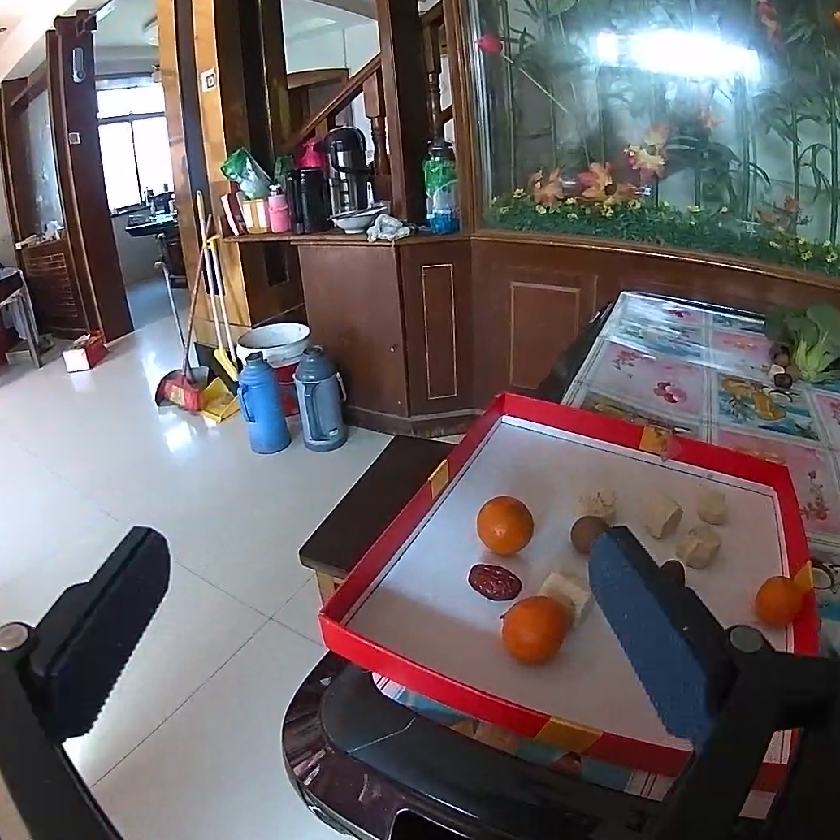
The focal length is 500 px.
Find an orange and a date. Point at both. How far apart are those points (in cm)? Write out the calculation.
Orange: pixel (506, 527), depth ≈ 26.3 cm
Date: pixel (493, 582), depth ≈ 24.1 cm
Offset in the image plane ≈ 2.6 cm
Depth offset = 26.3 - 24.1 = 2.2 cm
Total distance = √(offset in the image plane² + depth offset²) = √(2.6² + 2.2²) = 3.4 cm
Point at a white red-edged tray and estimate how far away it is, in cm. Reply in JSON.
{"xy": [407, 615], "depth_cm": 24.2}
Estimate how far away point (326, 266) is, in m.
1.61
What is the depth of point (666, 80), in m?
1.01
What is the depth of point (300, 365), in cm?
164.8
